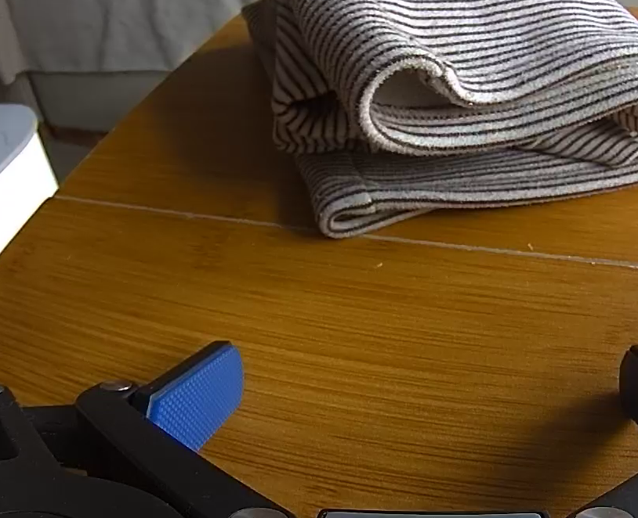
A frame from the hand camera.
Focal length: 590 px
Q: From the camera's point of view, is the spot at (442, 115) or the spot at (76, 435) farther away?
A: the spot at (442, 115)
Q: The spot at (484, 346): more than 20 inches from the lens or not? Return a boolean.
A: false
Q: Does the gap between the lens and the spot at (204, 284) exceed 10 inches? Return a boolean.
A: false
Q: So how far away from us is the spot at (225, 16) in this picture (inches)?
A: ~33.8 inches
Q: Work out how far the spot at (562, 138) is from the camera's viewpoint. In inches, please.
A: ~7.6 inches
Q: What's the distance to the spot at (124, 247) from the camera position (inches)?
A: ~8.2 inches
